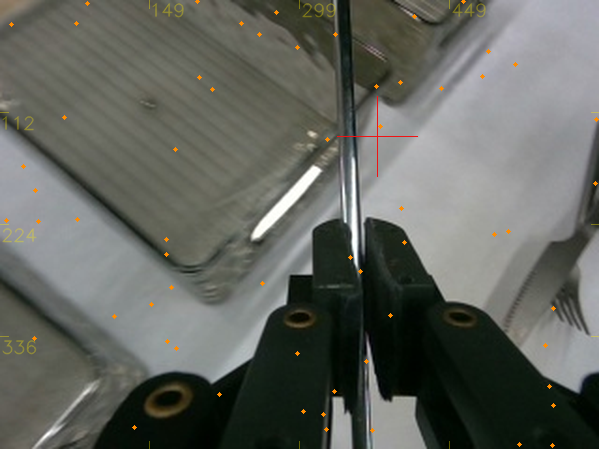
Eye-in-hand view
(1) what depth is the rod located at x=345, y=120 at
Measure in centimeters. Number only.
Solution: 9.4
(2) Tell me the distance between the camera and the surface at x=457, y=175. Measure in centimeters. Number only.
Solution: 28.1
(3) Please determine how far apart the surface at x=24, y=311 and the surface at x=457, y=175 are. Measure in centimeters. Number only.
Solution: 27.8
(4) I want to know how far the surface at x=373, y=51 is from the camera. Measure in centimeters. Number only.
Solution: 26.9
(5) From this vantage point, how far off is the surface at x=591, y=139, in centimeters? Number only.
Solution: 30.1
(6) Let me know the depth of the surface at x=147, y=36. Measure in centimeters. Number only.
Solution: 30.4
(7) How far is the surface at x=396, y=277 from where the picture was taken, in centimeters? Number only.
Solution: 7.4
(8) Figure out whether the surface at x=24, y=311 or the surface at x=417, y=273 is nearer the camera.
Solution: surface at x=417, y=273
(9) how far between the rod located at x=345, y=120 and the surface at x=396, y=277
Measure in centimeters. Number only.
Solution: 4.0
